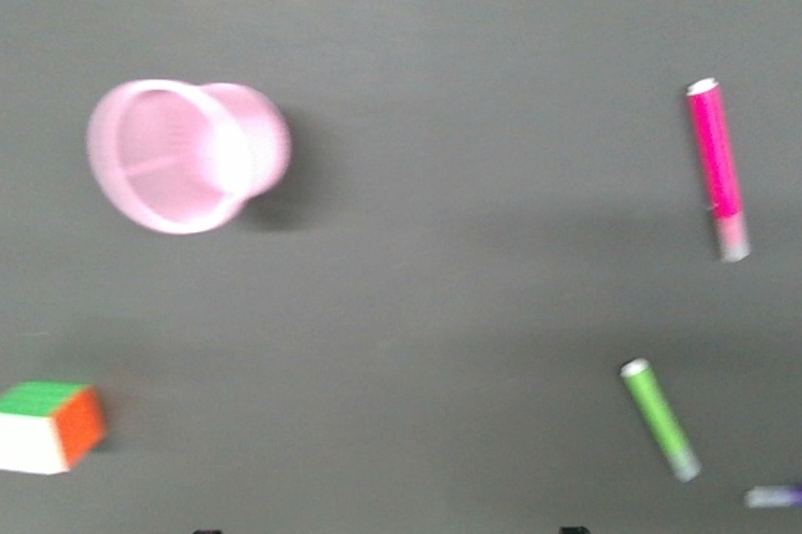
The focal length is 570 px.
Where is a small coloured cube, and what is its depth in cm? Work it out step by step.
Pixel: (41, 427)
Edge pixels: (38, 381), (38, 474)
Span in the image = 474 - 381 = 93 px
True span ≈ 8.8 cm
Distance from the camera = focal length × true span / span in the image = 570 × 8.8 / 93 = 53.9 cm
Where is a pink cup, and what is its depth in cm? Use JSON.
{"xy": [189, 155], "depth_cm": 42.0}
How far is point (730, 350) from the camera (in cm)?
47.5
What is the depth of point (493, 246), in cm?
45.2
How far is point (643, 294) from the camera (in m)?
0.46
